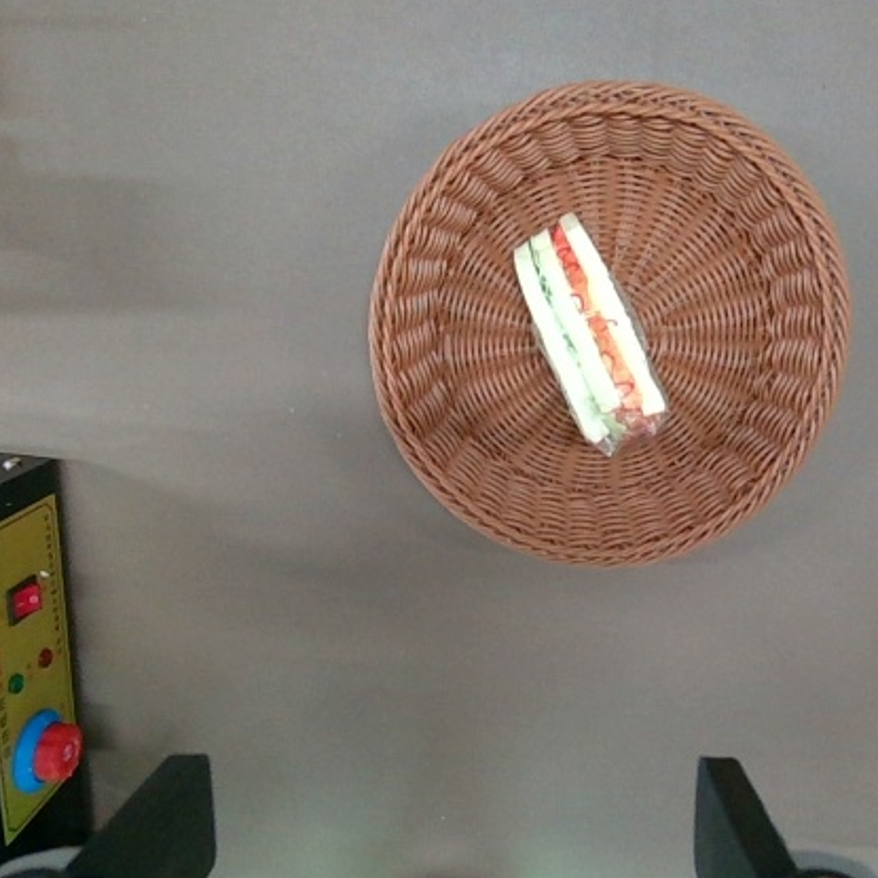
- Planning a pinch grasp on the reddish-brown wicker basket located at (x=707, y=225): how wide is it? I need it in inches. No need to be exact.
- About 11 in.
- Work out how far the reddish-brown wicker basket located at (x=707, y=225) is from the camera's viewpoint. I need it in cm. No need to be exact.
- About 52 cm.
